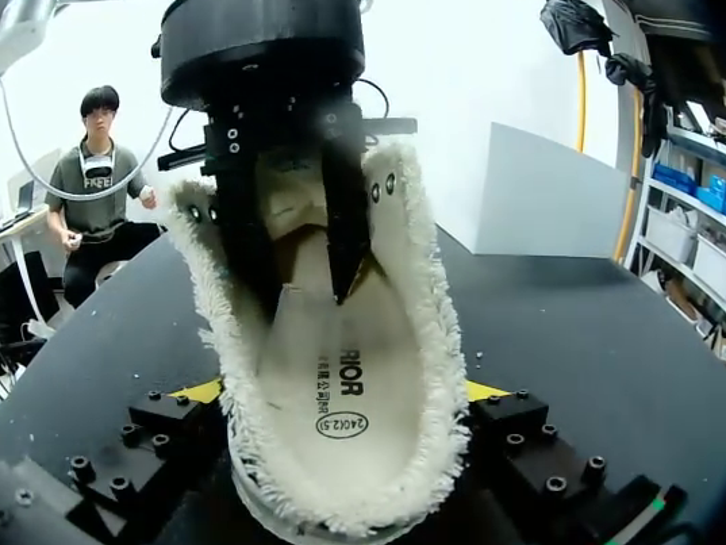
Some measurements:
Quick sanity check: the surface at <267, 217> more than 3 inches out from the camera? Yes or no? Yes
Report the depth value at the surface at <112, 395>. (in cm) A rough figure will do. 9
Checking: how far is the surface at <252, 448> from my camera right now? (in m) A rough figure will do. 0.06
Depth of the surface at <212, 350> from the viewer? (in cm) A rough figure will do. 14
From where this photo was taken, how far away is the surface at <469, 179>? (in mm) 283
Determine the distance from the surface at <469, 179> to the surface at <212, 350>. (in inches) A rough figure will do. 11
